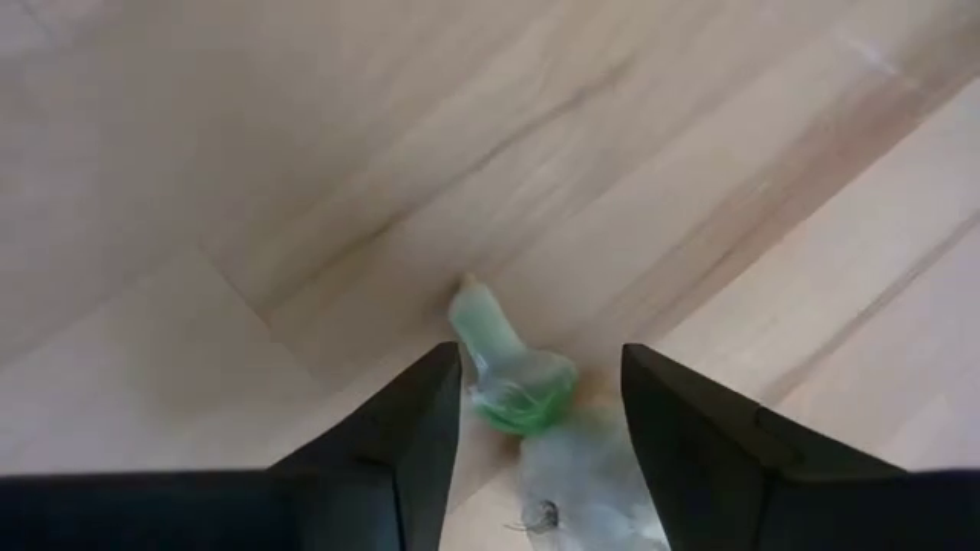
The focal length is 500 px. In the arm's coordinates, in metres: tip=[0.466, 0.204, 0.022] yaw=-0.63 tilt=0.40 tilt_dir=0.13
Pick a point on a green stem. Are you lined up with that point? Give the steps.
Green stem: at (506, 366)
Going straight down, the gripper lands at: (514, 345)
Error right in the image ≈ -0.003 m
Error up in the image ≈ -0.005 m
Image right, in the arm's axes = (cos(yaw), sin(yaw)) = (cos(-0.63), sin(-0.63)) = (0.808, -0.589)
Image up, in the arm's axes = (-sin(yaw), cos(yaw)) = (0.589, 0.808)
Move = error right × image right + error up × image up = -0.003 × (0.808, -0.589) + (-0.005) × (0.589, 0.808) = (-0.005, -0.002) m
New position = tip + move = (0.466, 0.204) + (-0.005, -0.002) = (0.461, 0.202) m
Distance to move = √((-0.005)² + (-0.002)²) = 0.005 m
Lined up (within 0.02 m)? 0.005 < 0.02, so yes
